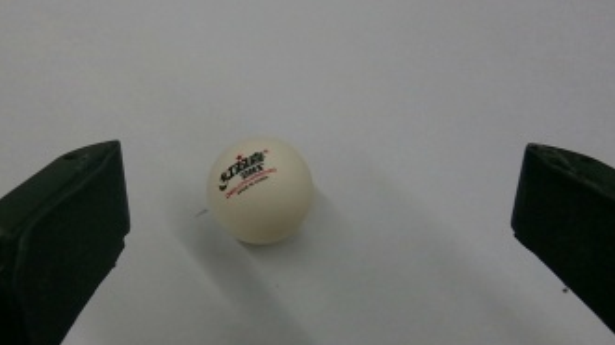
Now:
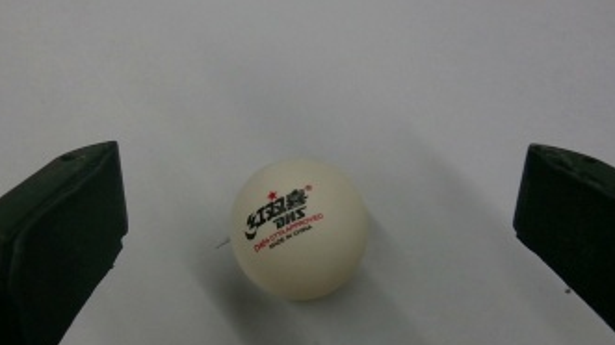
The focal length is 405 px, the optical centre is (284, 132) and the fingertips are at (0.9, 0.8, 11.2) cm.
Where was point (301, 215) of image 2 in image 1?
[260, 169]
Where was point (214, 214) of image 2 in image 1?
[194, 191]
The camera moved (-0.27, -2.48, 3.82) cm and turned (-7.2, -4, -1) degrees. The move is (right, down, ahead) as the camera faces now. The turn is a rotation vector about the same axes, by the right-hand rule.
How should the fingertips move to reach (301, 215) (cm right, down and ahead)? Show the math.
Match in image 1: (260, 169)
Lens distortion: small
Without the rotation = (260, 169) rotated by (7.2, 4, 1) degrees = (288, 118)
Shift in y = 118 - 215 = -97 px
Pixels from centre = 118 - 132 = -14 px
Depth = (focal length * move down - pixels from centre * move ahead) / shift = (405 * (-2.48) - (-14) * 3.82) / (-97) = (-1004.4 - (-53.48)) / (-97) = -950.92 / (-97) = 9.8 cm
Right of the camera = (x - centre x) * depth / focal length = (301 - 284) * 9.8 / 405 = 0.4 cm
Down from the camera = (y - centre y) * depth / focal length = (215 - 132) * 9.8 / 405 = 2.0 cm
Offset = (right, down, depth) - fingertips = (0.4, 2.0, 9.8) - (0.9, 0.8, 11.2) = (-0.5, 1.2, -1.4) cm
Between the fingers? yes
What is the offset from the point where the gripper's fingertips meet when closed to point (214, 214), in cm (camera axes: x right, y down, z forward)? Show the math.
Match in image 1: (194, 191)
Lens distortion: small
Without the rotation = (194, 191) rotated by (7.2, 4, 1) degrees = (223, 138)
Shift in y = 138 - 214 = -76 px
Pixels from centre = 138 - 132 = 6 px
Depth = (focal length * move down - pixels from centre * move ahead) / shift = (405 * (-2.48) - 6 * 3.82) / (-76) = (-1004.4 - 22.92) / (-76) = -1027.32 / (-76) = 13.5 cm
Right of the camera = (x - centre x) * depth / focal length = (214 - 284) * 13.5 / 405 = -2.3 cm
Down from the camera = (y - centre y) * depth / focal length = (214 - 132) * 13.5 / 405 = 2.7 cm
Offset = (right, down, depth) - fingertips = (-2.3, 2.7, 13.5) - (0.9, 0.8, 11.2) = (-3.2, 1.9, 2.3) cm
Between the fingers? no
